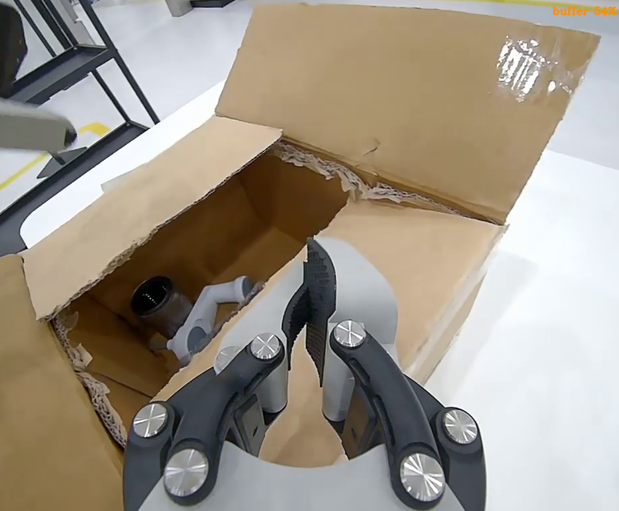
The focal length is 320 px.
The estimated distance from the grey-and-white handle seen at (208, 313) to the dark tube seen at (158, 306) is 1.9 inches.
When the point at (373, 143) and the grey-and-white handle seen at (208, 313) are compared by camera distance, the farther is the grey-and-white handle seen at (208, 313).
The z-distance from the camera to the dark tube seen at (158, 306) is 12.6 inches.
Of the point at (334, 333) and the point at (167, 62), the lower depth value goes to the point at (334, 333).
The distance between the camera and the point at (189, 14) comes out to 146.2 inches.
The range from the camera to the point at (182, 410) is 2.9 inches.
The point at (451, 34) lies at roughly 8.4 inches from the camera.
